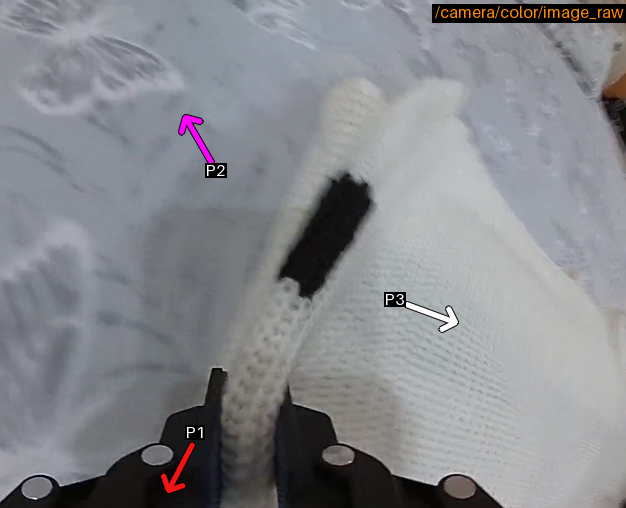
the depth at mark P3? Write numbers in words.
Seven inches

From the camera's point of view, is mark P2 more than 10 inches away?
Nope

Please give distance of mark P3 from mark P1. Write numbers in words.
Six inches

